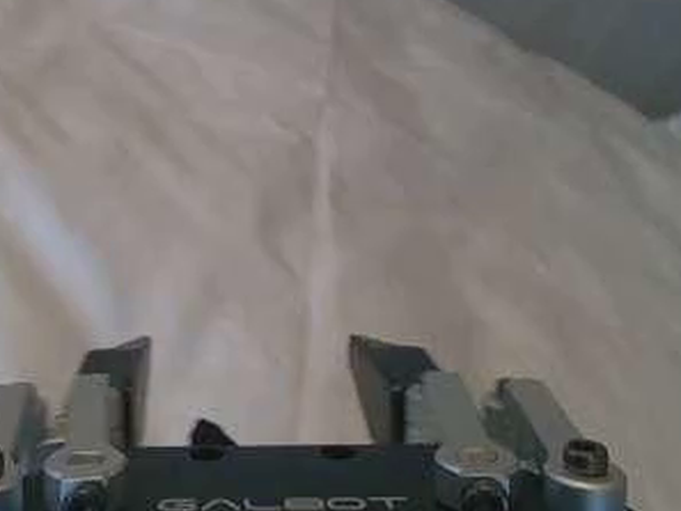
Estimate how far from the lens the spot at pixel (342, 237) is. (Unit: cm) 49.8 centimeters.
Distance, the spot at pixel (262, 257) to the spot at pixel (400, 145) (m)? 0.275 meters.
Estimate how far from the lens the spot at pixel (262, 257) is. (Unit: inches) 17.1 inches.
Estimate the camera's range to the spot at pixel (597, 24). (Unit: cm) 344.7 centimeters.
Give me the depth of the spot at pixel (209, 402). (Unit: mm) 343 millimeters.
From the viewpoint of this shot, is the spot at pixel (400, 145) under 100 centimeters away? Yes.
